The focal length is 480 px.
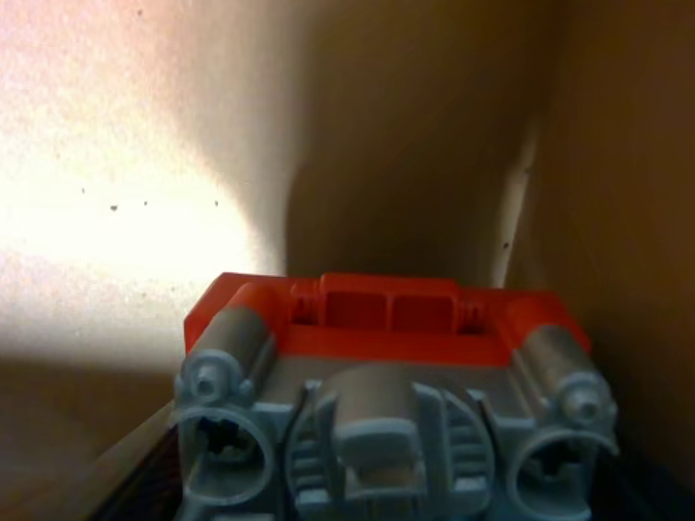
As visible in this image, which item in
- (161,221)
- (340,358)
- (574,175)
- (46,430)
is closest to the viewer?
(340,358)

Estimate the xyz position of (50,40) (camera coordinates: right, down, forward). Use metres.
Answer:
(-0.071, -0.053, 0.118)

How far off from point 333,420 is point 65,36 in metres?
0.113

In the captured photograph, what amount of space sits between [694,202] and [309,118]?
0.089 metres

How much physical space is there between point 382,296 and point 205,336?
1.36 inches

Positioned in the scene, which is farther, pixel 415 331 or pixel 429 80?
pixel 429 80

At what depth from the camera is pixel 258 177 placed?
13.1 cm

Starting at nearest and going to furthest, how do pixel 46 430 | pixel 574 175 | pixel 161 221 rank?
pixel 574 175, pixel 161 221, pixel 46 430

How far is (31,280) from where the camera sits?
0.454ft

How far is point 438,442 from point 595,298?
51mm

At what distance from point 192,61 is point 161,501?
0.100 metres

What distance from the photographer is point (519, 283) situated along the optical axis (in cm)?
13.3

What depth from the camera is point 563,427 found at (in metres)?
0.065

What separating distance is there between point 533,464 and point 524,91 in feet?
0.317

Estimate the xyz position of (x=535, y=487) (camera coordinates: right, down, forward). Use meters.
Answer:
(0.028, 0.034, 0.069)

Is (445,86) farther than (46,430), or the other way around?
(46,430)

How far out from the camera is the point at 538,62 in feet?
0.404

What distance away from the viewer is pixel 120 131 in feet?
0.413

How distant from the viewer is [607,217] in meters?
0.094

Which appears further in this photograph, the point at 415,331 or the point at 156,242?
the point at 156,242

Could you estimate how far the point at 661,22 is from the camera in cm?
8.4

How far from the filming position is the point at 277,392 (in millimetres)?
71

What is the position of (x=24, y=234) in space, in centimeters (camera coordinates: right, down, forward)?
(-8.7, -0.7, 13.4)
